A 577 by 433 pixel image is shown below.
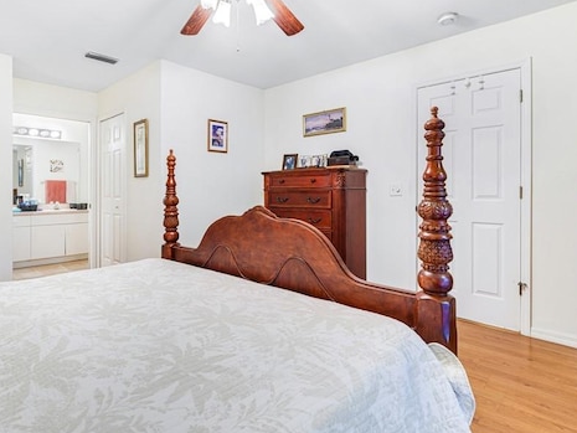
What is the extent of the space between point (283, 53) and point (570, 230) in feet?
8.57

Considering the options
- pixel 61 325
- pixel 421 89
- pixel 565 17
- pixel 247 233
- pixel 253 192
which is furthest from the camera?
pixel 253 192

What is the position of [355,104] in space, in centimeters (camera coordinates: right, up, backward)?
(66, 113, -358)

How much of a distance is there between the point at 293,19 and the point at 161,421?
207 centimetres

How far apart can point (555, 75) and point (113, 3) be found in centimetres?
313

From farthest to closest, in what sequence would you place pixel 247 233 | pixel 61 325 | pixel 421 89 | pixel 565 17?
pixel 421 89, pixel 565 17, pixel 247 233, pixel 61 325

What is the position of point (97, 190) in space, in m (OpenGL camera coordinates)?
(-2.48, 0.34, -4.35)

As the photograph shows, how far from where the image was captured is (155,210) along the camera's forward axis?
3397mm

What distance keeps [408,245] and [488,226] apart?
636 mm

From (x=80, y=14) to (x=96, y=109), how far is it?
2.20 metres

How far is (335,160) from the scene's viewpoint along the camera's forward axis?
11.3ft

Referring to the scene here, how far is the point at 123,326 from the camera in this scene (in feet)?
3.49

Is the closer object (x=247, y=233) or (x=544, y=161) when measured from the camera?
(x=247, y=233)

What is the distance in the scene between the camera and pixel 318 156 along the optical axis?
380 centimetres

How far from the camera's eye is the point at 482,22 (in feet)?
9.14

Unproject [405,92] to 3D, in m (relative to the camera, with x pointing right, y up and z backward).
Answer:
(1.04, 1.13, -3.28)

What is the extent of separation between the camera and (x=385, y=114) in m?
3.40

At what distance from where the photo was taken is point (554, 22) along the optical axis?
2631mm

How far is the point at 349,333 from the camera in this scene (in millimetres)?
1041

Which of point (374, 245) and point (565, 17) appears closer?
point (565, 17)

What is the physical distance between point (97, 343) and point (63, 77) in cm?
386

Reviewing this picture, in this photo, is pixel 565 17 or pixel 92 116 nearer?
pixel 565 17

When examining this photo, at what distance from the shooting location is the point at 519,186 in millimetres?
2810
